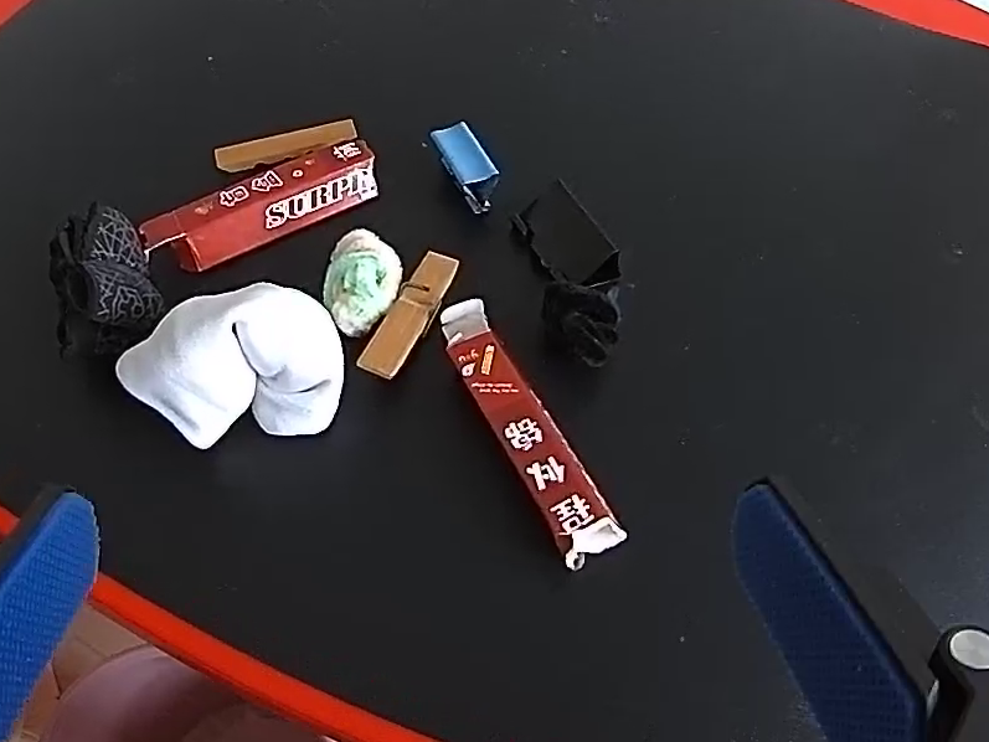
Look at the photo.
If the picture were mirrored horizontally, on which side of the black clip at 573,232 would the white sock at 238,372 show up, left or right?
right
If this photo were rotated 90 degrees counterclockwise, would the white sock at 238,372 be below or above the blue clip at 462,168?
below
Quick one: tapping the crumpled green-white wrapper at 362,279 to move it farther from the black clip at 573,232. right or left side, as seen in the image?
right
